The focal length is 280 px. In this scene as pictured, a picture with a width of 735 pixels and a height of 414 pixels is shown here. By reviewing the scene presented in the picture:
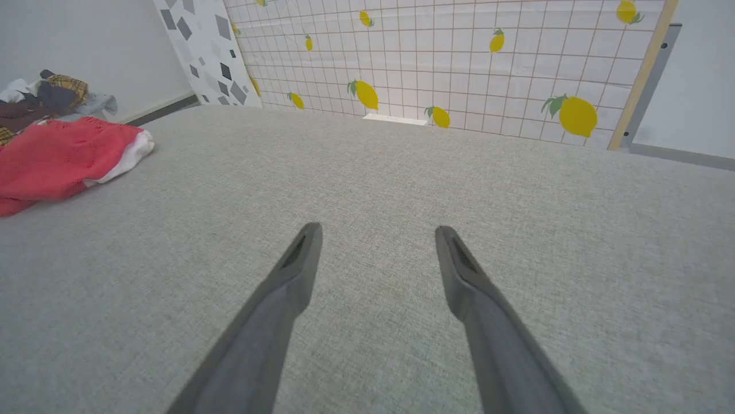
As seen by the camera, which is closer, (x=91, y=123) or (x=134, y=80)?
(x=91, y=123)

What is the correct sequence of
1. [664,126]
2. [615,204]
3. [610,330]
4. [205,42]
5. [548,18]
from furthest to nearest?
[205,42] → [664,126] → [548,18] → [615,204] → [610,330]

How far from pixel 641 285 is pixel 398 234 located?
131mm

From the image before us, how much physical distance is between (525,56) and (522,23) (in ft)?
0.20

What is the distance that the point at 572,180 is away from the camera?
211mm

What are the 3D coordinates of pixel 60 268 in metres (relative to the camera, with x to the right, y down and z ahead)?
(-0.242, 0.049, 0.213)

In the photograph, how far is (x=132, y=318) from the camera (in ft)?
0.54

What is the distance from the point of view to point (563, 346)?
0.407 feet

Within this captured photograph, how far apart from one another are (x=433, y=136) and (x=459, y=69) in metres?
0.47

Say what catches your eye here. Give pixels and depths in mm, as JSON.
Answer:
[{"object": "white wall panel", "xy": [459, 52], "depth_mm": 643}]

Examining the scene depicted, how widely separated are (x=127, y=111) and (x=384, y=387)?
193.8 centimetres

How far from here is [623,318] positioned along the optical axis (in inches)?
5.12

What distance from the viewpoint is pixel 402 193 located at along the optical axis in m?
0.22

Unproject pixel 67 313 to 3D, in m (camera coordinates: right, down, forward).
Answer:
(-0.198, 0.070, 0.177)

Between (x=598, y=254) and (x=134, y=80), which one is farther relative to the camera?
(x=134, y=80)

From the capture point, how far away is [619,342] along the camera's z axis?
0.12 meters

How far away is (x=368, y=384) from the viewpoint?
121mm

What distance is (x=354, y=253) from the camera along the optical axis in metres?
0.18
